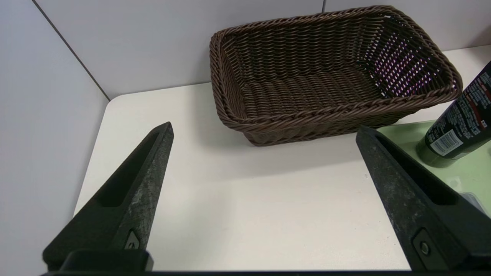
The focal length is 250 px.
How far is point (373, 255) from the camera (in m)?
0.28
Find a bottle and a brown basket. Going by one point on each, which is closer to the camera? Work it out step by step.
Bottle: at (459, 132), depth ≈ 27.6 cm
Brown basket: at (319, 74), depth ≈ 44.2 cm
Comparison: 27.6 < 44.2
Closer to the camera: bottle
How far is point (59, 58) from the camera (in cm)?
36.5
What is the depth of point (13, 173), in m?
0.27
